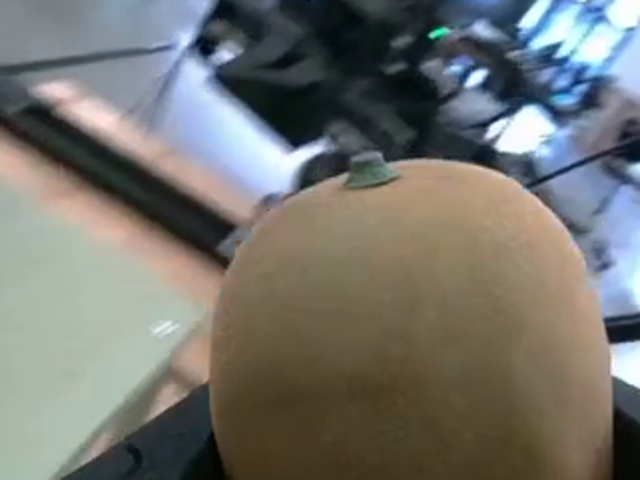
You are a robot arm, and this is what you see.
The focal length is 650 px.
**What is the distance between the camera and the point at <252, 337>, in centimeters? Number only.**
8

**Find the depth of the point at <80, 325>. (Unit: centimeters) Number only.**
27

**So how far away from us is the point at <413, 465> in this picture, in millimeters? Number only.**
70

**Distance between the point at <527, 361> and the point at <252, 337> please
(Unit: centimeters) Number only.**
3

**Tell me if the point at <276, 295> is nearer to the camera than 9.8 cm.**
Yes

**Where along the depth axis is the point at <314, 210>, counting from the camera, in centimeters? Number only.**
8

